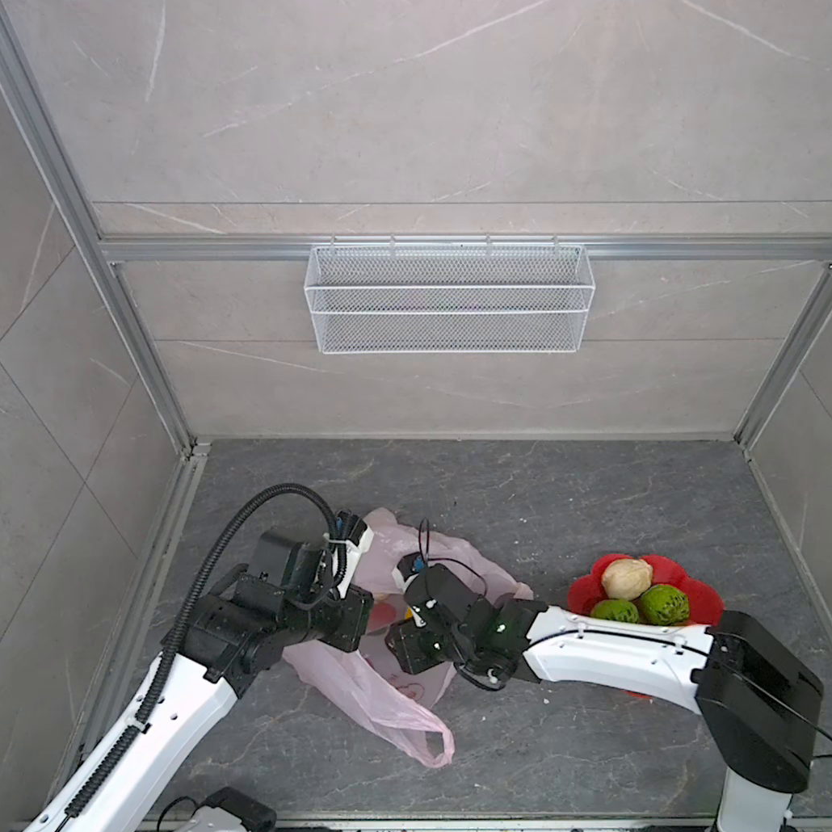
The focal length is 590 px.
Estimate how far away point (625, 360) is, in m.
1.12
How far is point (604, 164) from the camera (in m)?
0.86
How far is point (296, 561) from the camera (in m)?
0.56
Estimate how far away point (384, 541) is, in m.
0.82
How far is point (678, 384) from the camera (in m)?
1.17
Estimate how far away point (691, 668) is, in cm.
48.5
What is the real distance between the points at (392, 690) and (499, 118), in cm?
76.5
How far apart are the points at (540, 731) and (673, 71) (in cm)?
91.6
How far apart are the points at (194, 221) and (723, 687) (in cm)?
95.0
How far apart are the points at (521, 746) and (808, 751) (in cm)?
44.6
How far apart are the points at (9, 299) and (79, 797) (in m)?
0.68
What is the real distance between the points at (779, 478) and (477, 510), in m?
0.63
